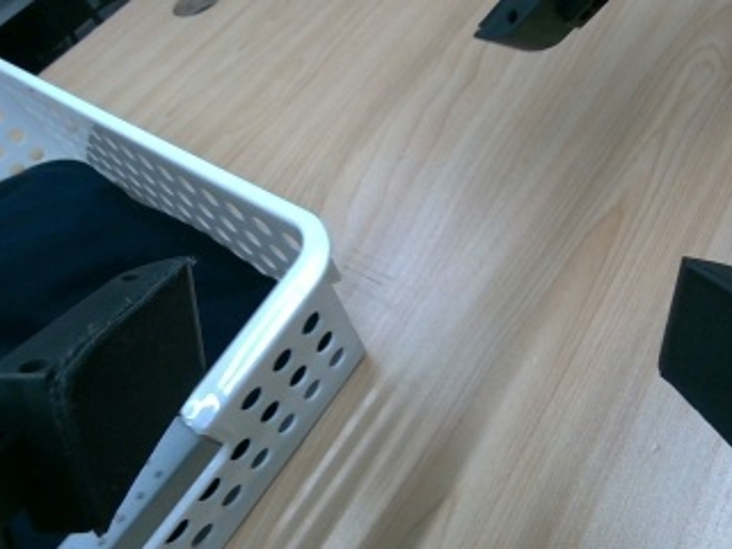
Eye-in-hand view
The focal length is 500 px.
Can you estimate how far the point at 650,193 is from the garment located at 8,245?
Around 28.7 cm.

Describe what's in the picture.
A white perforated plastic basket holding dark fabric sits at the left, with black gripper parts showing at the edges of the frame.

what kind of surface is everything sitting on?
It's a light wood-grain tabletop.

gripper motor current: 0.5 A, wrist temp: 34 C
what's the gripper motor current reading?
The gripper motor current is 0.5 A.

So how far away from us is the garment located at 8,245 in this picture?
Around 22.4 cm.

